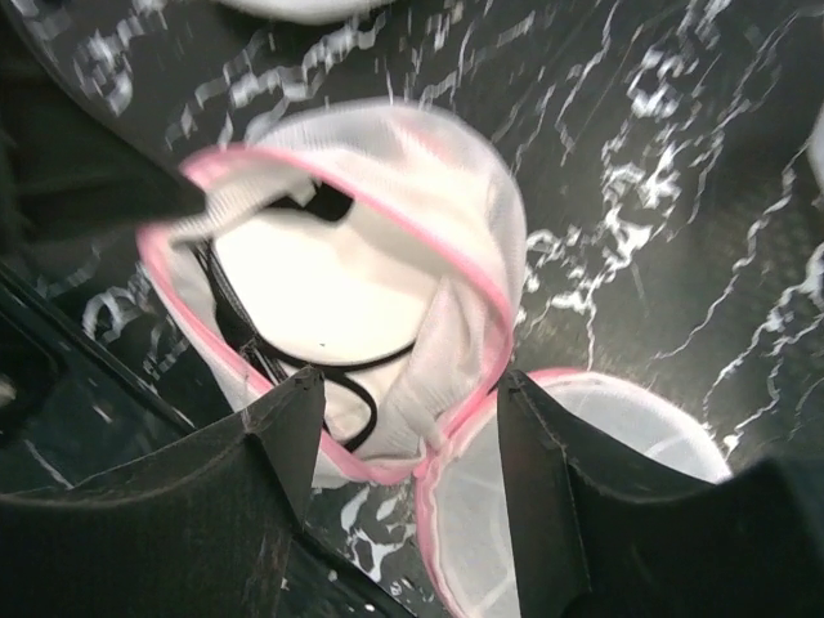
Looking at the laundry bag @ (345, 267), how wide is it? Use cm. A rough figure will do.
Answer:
17 cm
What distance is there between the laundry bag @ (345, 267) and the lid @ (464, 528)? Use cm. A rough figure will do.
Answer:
15 cm
